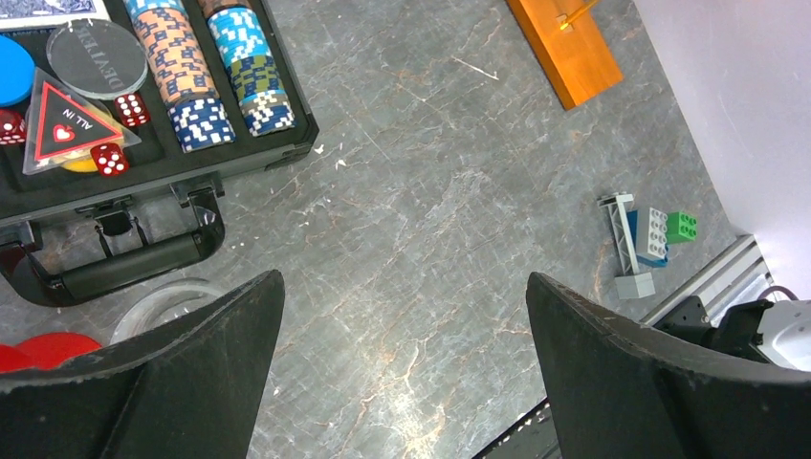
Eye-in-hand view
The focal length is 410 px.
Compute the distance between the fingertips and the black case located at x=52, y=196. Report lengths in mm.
272 millimeters

